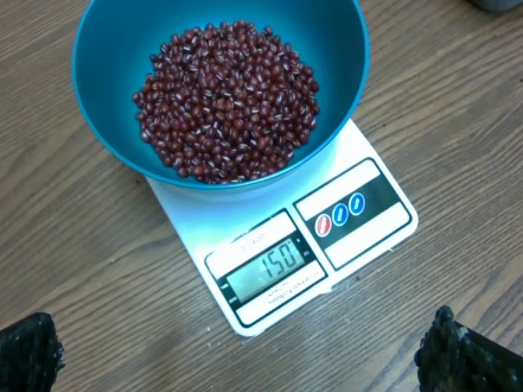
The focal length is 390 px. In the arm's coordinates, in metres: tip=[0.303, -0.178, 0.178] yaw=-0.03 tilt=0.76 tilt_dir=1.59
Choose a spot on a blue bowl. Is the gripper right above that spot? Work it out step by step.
Blue bowl: at (135, 13)
Going straight down, the gripper lands at: (255, 324)
Offset right in the picture ≈ -0.078 m
Offset up in the picture ≈ 0.195 m
Picture right, in the arm's axes = (cos(yaw), sin(yaw)) = (cos(-0.03), sin(-0.03)) = (1.000, -0.030)
Picture up, in the arm's axes = (-sin(yaw), cos(yaw)) = (0.030, 1.000)
Move = offset right × picture right + offset up × picture up = -0.078 × (1.000, -0.030) + 0.195 × (0.030, 1.000) = (-0.072, 0.197) m
Goal = tip + move = (0.303, -0.178) + (-0.072, 0.197) = (0.231, 0.019) m
Length of the move = √((-0.072)² + 0.197²) = 0.210 m
Lined up (within 0.02 m)? 0.210 ≥ 0.02, so no
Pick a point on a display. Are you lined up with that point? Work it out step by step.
Display: at (270, 267)
Going straight down, the gripper lands at: (255, 324)
Offset right in the picture ≈ 0.011 m
Offset up in the picture ≈ 0.037 m
Picture right, in the arm's axes = (cos(yaw), sin(yaw)) = (cos(-0.03), sin(-0.03)) = (1.000, -0.030)
Picture up, in the arm's axes = (-sin(yaw), cos(yaw)) = (0.030, 1.000)
Move = offset right × picture right + offset up × picture up = 0.011 × (1.000, -0.030) + 0.037 × (0.030, 1.000) = (0.012, 0.037) m
Goal = tip + move = (0.303, -0.178) + (0.012, 0.037) = (0.315, -0.141) m
Length of the move = √(0.012² + 0.037²) = 0.039 m
Lined up (within 0.02 m)? 0.039 ≥ 0.02, so no
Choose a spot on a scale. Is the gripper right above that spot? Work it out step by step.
Scale: at (278, 239)
Going straight down, the gripper lands at: (255, 324)
Offset right in the picture ≈ 0.016 m
Offset up in the picture ≈ 0.057 m
Picture right, in the arm's axes = (cos(yaw), sin(yaw)) = (cos(-0.03), sin(-0.03)) = (1.000, -0.030)
Picture up, in the arm's axes = (-sin(yaw), cos(yaw)) = (0.030, 1.000)
Move = offset right × picture right + offset up × picture up = 0.016 × (1.000, -0.030) + 0.057 × (0.030, 1.000) = (0.018, 0.057) m
Goal = tip + move = (0.303, -0.178) + (0.018, 0.057) = (0.321, -0.121) m
Length of the move = √(0.018² + 0.057²) = 0.060 m
Lined up (within 0.02 m)? 0.060 ≥ 0.02, so no
